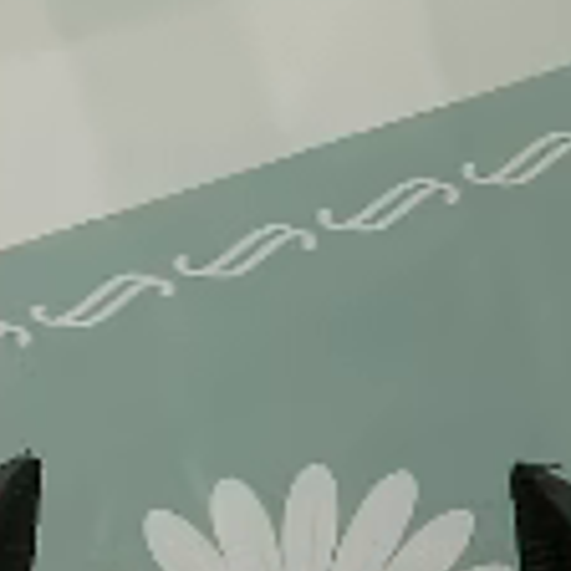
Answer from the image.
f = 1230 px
Operator: Estimate the true distance between the spot at pixel (446, 471) and the spot at pixel (170, 390). Measure in cm. Leave out the unit.
Robot: 7.2
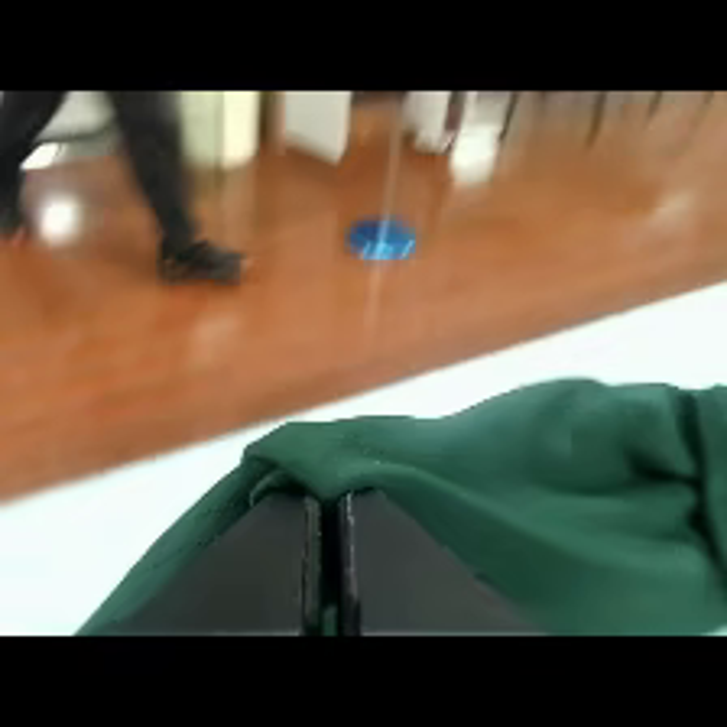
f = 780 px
Operator: Estimate the true distance between the spot at pixel (618, 339) and the spot at pixel (53, 524). Measure in cm. Leave out the unit.
Robot: 78.6
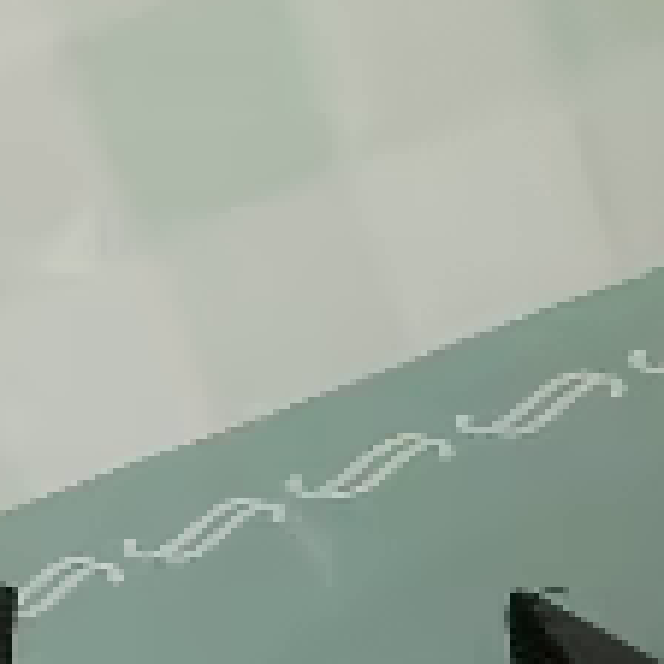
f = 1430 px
Operator: Estimate the true distance between the spot at pixel (68, 489) and the spot at pixel (334, 139). Measure in cm. Leave out the unit.
Robot: 8.6
